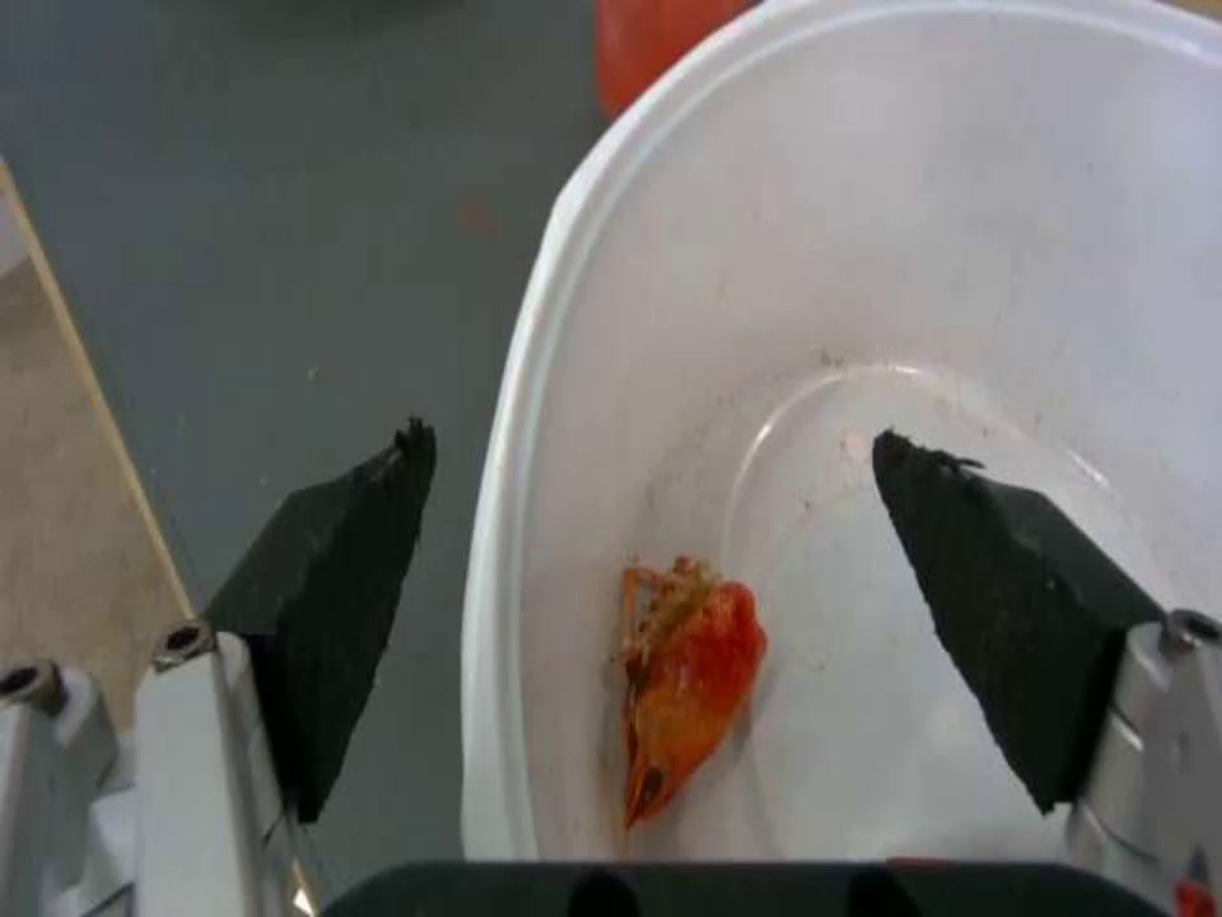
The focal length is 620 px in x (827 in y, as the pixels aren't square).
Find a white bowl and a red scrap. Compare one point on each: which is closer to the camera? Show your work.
White bowl: pixel (892, 256), depth ≈ 18.2 cm
Red scrap: pixel (688, 676), depth ≈ 15.2 cm
Compare the depths: 15.2 < 18.2
Closer to the camera: red scrap
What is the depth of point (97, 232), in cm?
22.6
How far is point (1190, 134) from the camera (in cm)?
14.7
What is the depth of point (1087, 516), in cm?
18.9
